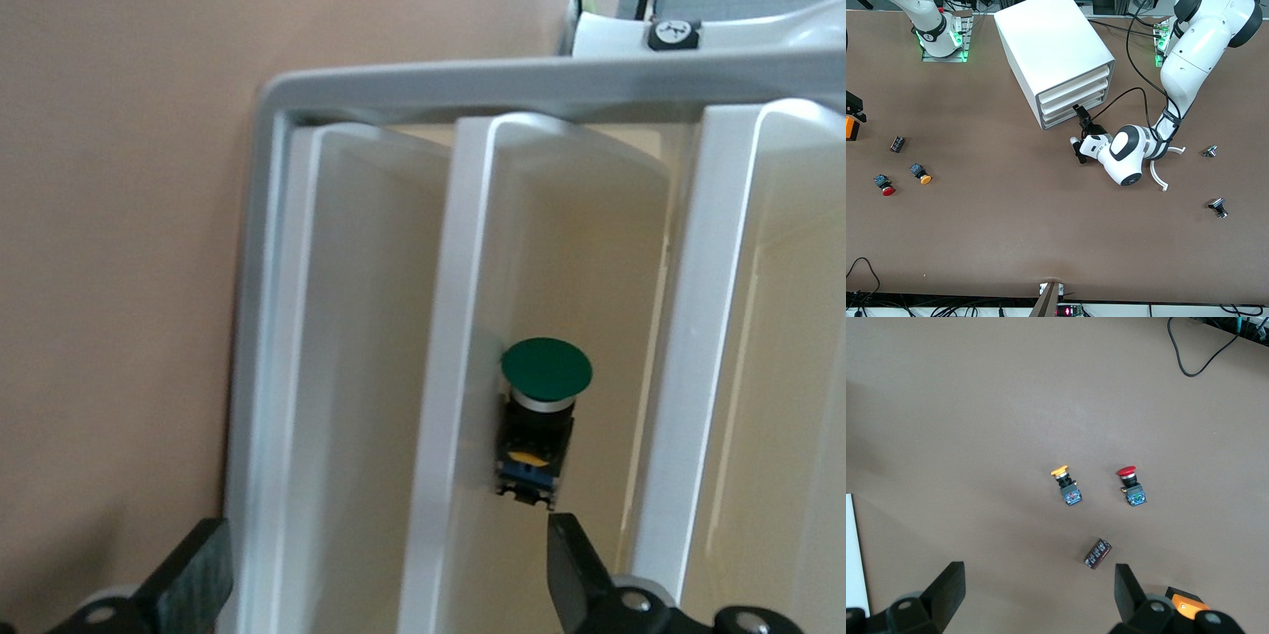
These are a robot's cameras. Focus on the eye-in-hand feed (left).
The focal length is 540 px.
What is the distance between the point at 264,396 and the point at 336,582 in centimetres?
11.2

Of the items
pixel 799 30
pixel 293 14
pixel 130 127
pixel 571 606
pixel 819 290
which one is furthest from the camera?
pixel 799 30

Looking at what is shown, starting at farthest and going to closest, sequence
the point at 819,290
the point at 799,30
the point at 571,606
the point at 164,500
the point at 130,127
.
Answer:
the point at 799,30 > the point at 819,290 > the point at 164,500 > the point at 130,127 > the point at 571,606

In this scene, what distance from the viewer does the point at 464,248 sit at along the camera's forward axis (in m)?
0.155

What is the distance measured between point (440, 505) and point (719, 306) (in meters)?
0.095

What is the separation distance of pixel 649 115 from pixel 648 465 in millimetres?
94

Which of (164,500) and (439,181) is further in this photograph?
(439,181)

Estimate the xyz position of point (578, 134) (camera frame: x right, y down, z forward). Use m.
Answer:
(0.047, -0.055, 0.161)

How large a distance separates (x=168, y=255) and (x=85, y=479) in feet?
0.229

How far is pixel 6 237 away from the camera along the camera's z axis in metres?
0.124

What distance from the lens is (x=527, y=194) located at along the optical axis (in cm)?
21.1

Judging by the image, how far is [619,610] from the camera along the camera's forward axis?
0.101 m

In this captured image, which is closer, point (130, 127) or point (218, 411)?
point (130, 127)

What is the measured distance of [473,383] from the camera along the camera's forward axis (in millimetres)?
175

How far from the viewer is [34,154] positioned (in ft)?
0.417

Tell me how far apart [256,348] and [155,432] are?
0.041 metres

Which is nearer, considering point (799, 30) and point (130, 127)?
point (130, 127)

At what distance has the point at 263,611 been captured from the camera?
200 millimetres

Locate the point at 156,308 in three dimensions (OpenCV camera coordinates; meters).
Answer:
(-0.082, -0.003, 0.165)

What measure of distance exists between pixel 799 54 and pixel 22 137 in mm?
182

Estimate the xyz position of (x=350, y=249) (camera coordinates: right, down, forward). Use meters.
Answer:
(-0.029, -0.027, 0.212)

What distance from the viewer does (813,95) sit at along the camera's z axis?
126mm

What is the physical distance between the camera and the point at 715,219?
0.128m
